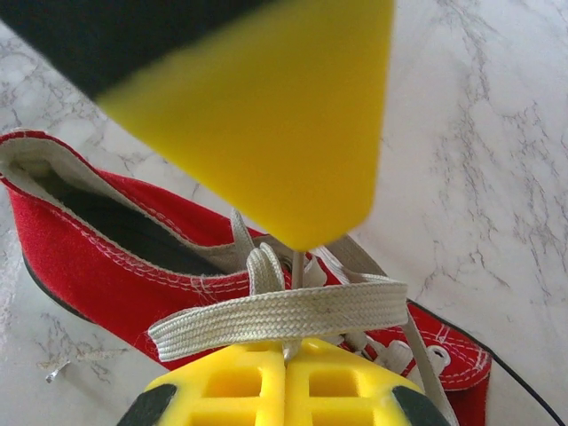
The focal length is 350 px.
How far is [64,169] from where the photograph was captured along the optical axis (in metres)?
0.12

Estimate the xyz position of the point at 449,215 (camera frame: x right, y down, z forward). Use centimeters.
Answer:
(11.1, 0.0, 23.2)

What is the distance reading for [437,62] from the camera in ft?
1.06

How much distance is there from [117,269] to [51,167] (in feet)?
0.14

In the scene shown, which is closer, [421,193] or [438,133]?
[421,193]

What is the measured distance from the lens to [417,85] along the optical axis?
29.9cm

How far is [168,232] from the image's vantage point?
12.8 centimetres

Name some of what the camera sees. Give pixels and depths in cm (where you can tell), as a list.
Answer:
- thin lace strand (286, 348)
- flat lace band (284, 314)
- shoe (98, 257): 11.6 cm

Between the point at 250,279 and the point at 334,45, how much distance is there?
7.2cm

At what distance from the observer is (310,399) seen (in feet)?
0.20

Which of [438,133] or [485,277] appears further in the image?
[438,133]

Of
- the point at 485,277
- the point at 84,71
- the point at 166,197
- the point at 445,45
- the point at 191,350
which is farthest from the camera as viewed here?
the point at 445,45

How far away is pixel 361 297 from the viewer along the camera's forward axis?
0.07 metres

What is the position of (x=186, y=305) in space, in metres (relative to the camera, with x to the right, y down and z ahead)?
(-0.032, 0.029, 0.114)

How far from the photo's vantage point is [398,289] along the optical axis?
0.260 feet

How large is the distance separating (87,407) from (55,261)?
6.6 centimetres

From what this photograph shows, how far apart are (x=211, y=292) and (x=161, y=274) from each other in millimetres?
18

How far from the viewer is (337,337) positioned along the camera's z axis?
0.12 m
